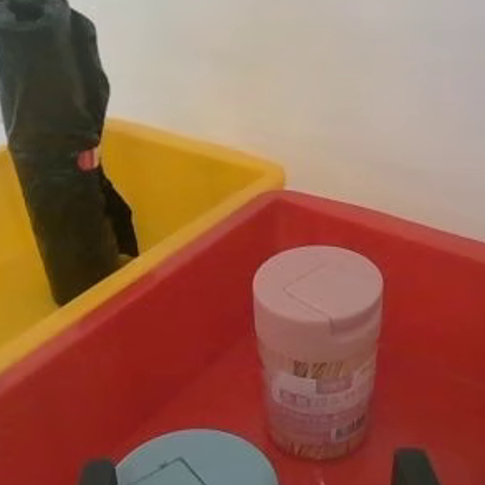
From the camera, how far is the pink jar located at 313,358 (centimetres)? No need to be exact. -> The pink jar located at 313,358 sits about 24 centimetres away.
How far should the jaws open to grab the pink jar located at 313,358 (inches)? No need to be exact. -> Probably around 2 inches.
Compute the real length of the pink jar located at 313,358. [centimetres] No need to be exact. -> Probably 9 centimetres.
